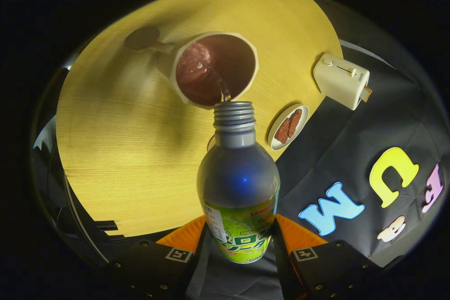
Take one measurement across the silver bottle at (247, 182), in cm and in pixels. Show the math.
Real size ≈ 5.8 cm
Endpoints: (197, 182), (279, 182)
Size in the image = 279 - 197 = 82 px
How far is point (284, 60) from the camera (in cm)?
26.5
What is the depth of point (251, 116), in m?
0.09
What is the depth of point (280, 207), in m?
0.79
